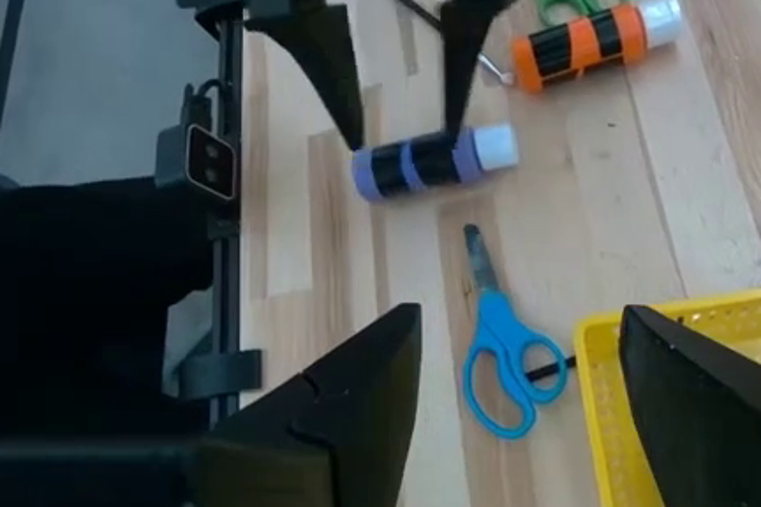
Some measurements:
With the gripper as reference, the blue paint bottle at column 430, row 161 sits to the left.
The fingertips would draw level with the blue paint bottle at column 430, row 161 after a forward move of two hundred forty-two millimetres.
